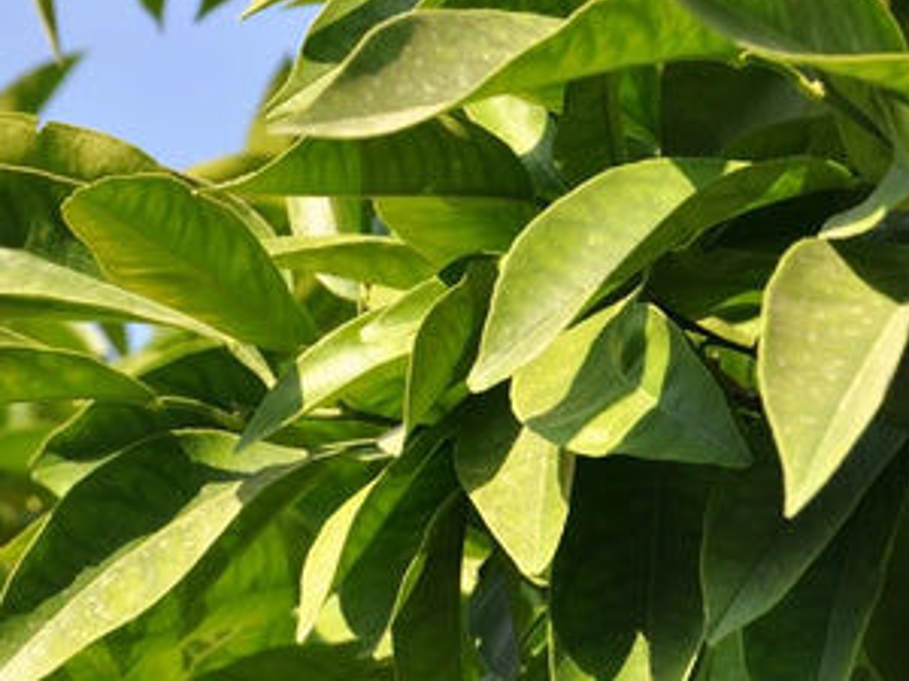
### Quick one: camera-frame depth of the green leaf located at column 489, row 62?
~876 mm

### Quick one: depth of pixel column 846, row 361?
~848 mm

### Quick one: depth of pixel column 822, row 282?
~875 mm

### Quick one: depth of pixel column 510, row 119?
~1089 mm

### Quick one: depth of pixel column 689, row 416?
~919 mm

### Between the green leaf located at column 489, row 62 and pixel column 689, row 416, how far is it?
~109 mm

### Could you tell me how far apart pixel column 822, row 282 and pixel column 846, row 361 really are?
~32 mm

